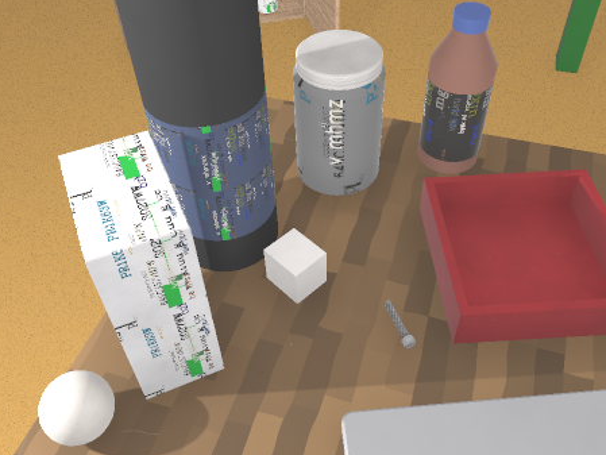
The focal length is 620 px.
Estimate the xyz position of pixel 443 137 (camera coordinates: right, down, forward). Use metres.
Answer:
(0.129, -0.084, 0.567)

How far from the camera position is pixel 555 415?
0.420 m

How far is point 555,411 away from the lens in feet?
1.383

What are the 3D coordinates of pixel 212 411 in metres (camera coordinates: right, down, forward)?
(-0.064, 0.129, 0.442)

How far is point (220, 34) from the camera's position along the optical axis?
0.367 metres

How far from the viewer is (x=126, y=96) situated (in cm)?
193.7

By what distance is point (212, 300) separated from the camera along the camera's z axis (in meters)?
0.506

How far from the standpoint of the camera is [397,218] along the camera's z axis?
1.839 feet

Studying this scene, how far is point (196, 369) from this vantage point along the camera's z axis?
44.9 cm

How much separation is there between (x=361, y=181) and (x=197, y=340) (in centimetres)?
22.4

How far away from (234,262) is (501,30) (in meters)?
1.917

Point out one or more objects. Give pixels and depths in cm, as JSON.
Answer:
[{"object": "box", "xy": [142, 261], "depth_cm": 35.1}, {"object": "jar", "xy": [338, 111], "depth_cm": 50.2}, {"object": "ball", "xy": [76, 408], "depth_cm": 39.9}, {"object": "block", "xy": [296, 265], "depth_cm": 48.1}]

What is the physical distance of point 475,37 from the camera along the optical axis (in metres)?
0.505
